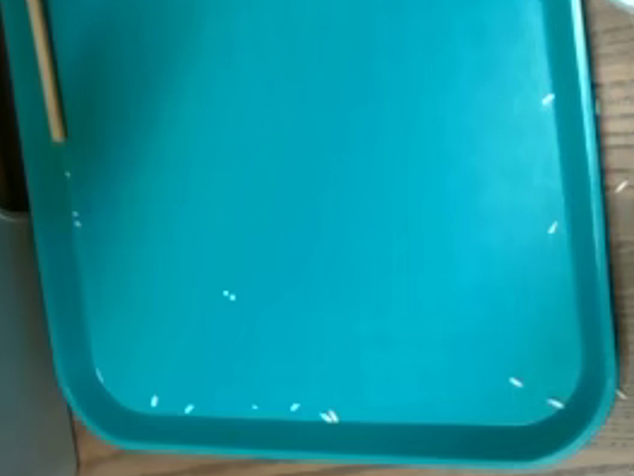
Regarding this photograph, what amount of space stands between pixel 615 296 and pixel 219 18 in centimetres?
22.6

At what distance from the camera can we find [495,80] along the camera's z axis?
32.6 cm

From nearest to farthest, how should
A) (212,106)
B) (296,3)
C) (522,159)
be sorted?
(522,159), (296,3), (212,106)

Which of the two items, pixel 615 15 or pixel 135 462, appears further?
pixel 135 462

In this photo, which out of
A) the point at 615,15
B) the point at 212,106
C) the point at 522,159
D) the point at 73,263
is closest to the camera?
the point at 615,15

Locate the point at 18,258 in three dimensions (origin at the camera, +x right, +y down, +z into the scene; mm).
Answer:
(-167, 11, 447)

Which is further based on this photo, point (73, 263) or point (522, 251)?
point (73, 263)

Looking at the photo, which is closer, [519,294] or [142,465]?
[519,294]

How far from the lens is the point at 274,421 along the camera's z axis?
0.402m

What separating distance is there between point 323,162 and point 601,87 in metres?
0.130

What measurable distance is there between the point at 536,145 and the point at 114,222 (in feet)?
0.760

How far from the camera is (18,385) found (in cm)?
44.3

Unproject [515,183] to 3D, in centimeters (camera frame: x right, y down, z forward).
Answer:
(8.5, -2.3, 32.9)

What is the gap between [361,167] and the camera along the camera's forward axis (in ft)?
1.182

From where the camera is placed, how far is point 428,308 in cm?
35.6

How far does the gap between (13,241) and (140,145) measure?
0.097 metres

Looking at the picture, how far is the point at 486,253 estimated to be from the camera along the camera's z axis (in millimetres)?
339

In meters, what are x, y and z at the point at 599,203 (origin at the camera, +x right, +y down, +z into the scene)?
(0.113, -0.014, 0.307)

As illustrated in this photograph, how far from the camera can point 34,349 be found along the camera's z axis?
17.84 inches

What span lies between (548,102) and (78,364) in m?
0.294

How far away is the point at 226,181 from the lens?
39.4cm

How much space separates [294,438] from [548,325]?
14.0 cm

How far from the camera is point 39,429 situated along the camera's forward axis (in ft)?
1.488
